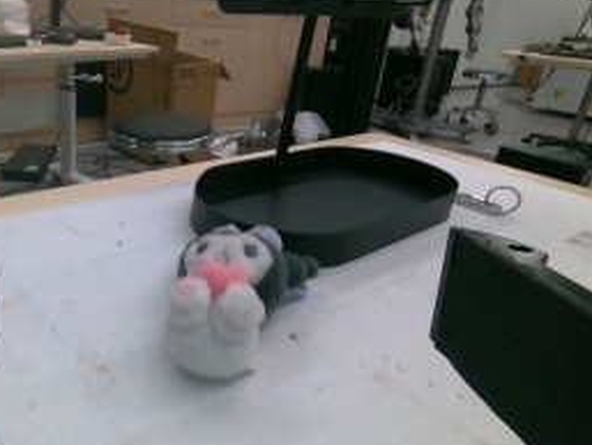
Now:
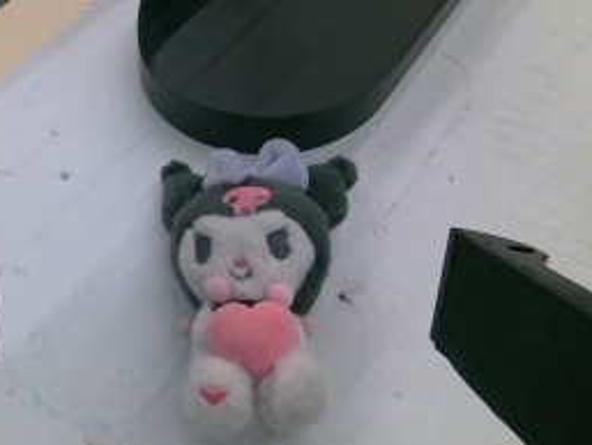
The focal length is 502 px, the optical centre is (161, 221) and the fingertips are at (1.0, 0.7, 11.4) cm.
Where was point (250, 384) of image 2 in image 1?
[211, 294]
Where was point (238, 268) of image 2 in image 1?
[221, 256]
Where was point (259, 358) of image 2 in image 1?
[221, 281]
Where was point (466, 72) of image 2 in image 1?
[414, 262]
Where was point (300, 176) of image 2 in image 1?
[276, 241]
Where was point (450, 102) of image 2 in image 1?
[399, 271]
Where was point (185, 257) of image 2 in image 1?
[189, 253]
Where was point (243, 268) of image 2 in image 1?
[224, 256]
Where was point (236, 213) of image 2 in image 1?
[228, 234]
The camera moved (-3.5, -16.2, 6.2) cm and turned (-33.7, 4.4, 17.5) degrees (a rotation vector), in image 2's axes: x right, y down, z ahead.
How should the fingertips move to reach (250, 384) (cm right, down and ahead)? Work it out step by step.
Same point in image 1: (211, 294)
Lens distortion: small
Corrected for the turn = (211, 294) rotated by (33.7, -4.4, -17.5) degrees = (147, -27)
Parallax in y = -27 - 384 = -411 px
Pixels from centre = -27 - 221 = -248 px
Depth = (focal length * move down - pixels from centre * move ahead) / parallax = (502 * (-16.2) - (-248) * 6.2) / (-411) = (-8132.4 - (-1537.6)) / (-411) = -6594.8 / (-411) = 16.0 cm
Right of the camera = (x - centre x) * depth / focal length = (250 - 161) * 16.0 / 502 = 2.8 cm
Down from the camera = (y - centre y) * depth / focal length = (384 - 221) * 16.0 / 502 = 5.2 cm
Offset = (right, down, depth) - fingertips = (2.8, 5.2, 16.0) - (1.0, 0.7, 11.4) = (1.8, 4.5, 4.6) cm
Is that point where the fingertips would close? no
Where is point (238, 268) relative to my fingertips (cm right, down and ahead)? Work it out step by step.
Same point in image 1: (221, 256)
Lens distortion: small
Corrected for the turn = (221, 256) rotated by (33.7, -4.4, -17.5) degrees = (146, -77)
Parallax in y = -77 - 268 = -345 px
Pixels from centre = -77 - 221 = -298 px
Depth = (focal length * move down - pixels from centre * move ahead) / parallax = (502 * (-16.2) - (-298) * 6.2) / (-345) = (-8132.4 - (-1847.6)) / (-345) = -6284.8 / (-345) = 18.2 cm
Right of the camera = (x - centre x) * depth / focal length = (238 - 161) * 18.2 / 502 = 2.8 cm
Down from the camera = (y - centre y) * depth / focal length = (268 - 221) * 18.2 / 502 = 1.7 cm
Offset = (right, down, depth) - fingertips = (2.8, 1.7, 18.2) - (1.0, 0.7, 11.4) = (1.8, 1.0, 6.8) cm
Is that point where the fingertips would close? no
